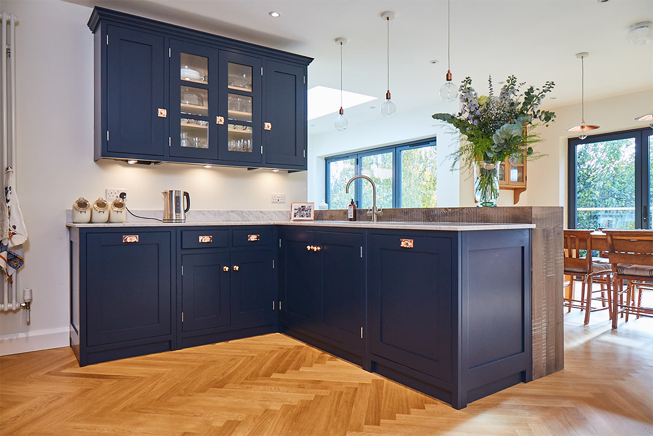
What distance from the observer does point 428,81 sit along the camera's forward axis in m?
5.14

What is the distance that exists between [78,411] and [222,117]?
7.41 feet

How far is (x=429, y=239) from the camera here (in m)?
2.20

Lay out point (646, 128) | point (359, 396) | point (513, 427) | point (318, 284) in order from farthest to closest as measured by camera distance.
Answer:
point (646, 128) > point (318, 284) > point (359, 396) > point (513, 427)

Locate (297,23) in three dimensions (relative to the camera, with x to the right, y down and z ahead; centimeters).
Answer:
(-23, -158, 351)

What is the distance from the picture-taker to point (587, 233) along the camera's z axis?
3.76m

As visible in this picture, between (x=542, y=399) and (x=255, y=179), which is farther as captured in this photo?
(x=255, y=179)

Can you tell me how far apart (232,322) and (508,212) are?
6.88ft

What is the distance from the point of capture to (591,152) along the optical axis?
6152 millimetres

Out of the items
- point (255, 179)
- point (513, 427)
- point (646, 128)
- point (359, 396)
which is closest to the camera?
point (513, 427)

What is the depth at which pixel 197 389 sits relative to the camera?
2.33 meters

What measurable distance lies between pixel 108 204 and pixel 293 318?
1.64 metres

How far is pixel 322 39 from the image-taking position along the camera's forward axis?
3.84 m

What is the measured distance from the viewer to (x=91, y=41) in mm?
3268

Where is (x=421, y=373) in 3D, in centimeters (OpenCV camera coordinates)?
(49, 80, 224)

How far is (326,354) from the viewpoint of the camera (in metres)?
2.95

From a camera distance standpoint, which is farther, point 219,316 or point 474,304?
point 219,316

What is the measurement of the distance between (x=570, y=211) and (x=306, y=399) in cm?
570

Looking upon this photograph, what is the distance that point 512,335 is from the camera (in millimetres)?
2328

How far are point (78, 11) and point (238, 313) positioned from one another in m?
2.55

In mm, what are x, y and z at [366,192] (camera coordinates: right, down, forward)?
(771, -484, 8234)

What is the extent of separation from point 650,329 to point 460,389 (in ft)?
7.99

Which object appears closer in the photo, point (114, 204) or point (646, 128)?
point (114, 204)
